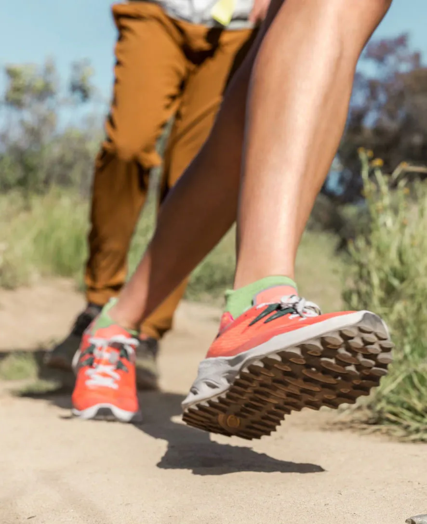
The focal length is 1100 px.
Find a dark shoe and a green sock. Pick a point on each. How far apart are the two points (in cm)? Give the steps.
Dark shoe: at (71, 340), depth: about 226.4 cm
Green sock: at (249, 292), depth: about 137.3 cm
Difference across the image: about 36.0 cm
Depth difference = 226.4 - 137.3 = 89.1 cm
Distance = sqrt(difference across the image^2 + depth difference^2) = sqrt(36.0^2 + 89.1^2) = 96.1 cm
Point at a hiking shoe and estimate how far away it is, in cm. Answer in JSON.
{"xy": [285, 364], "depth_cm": 123.2}
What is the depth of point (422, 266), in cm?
194.4
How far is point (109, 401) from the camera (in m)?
1.685
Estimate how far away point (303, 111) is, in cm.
136.7
